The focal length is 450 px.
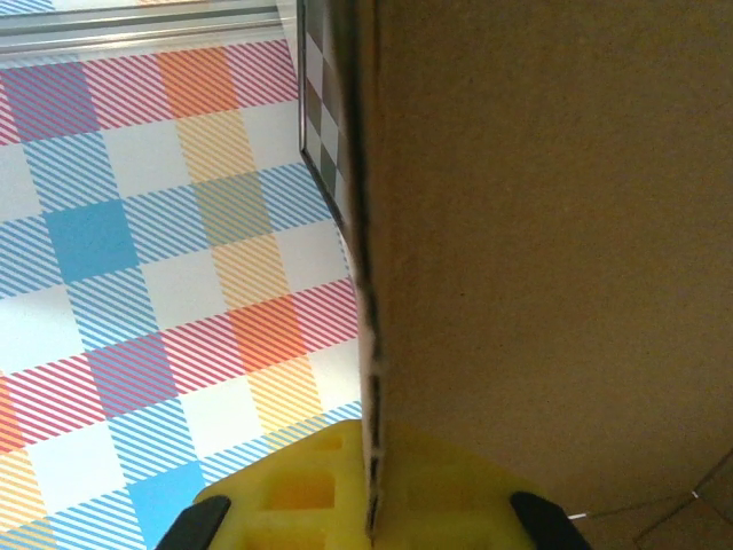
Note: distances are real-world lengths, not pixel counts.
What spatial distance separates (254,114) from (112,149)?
0.186 metres

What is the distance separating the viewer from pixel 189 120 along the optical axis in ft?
1.936

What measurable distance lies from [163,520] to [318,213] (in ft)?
1.471

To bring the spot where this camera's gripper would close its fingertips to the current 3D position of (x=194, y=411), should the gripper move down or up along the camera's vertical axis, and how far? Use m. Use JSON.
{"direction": "down", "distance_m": 0.140}

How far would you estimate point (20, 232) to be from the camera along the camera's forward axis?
0.529m

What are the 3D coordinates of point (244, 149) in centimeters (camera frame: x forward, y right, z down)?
(61.0, -15.9, -17.3)

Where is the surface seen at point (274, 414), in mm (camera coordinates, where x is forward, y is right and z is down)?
(611, -118, 187)

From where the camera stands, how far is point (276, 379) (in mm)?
614

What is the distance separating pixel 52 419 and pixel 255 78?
0.505 m

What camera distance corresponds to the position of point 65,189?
1.788 feet

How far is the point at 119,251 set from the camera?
1.840 feet

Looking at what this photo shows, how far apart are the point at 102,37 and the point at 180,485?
1.865 feet

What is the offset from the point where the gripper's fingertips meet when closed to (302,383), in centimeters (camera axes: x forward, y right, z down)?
(53.1, -8.2, 11.3)

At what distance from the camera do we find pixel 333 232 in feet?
2.111

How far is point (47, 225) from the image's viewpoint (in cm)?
53.8

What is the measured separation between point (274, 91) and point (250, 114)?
4.8 cm

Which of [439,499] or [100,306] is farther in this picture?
[100,306]

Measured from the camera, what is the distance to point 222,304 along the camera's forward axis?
0.596 metres

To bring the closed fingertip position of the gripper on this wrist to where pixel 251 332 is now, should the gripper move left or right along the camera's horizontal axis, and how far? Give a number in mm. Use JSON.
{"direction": "left", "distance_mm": 149}

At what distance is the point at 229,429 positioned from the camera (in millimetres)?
594

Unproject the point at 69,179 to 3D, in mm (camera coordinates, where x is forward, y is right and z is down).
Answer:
(546, -358, -119)

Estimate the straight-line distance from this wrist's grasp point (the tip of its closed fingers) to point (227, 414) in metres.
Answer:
0.551

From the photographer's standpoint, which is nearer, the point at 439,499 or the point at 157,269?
the point at 439,499

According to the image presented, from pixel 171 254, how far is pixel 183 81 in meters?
0.229

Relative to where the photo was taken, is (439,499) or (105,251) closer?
(439,499)
